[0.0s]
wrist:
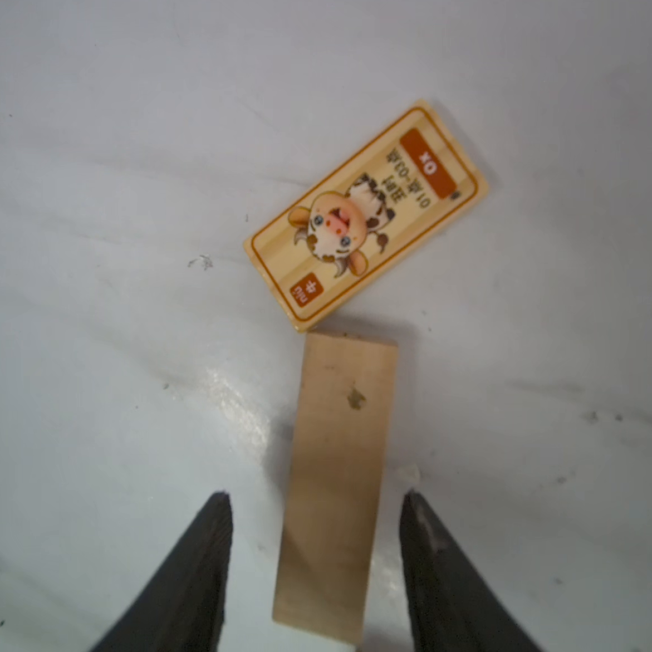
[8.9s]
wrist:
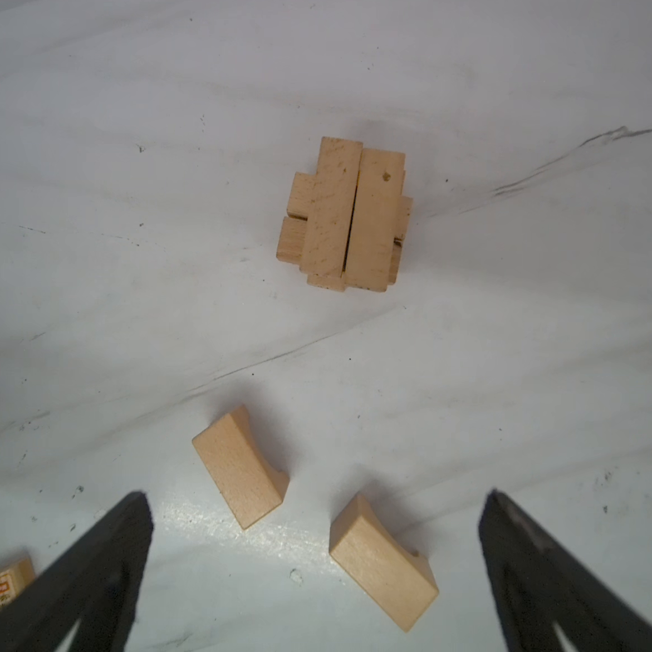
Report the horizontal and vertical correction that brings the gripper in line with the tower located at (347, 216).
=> Right 2.2cm, then up 3.2cm.
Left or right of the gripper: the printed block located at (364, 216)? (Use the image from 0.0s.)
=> Right.
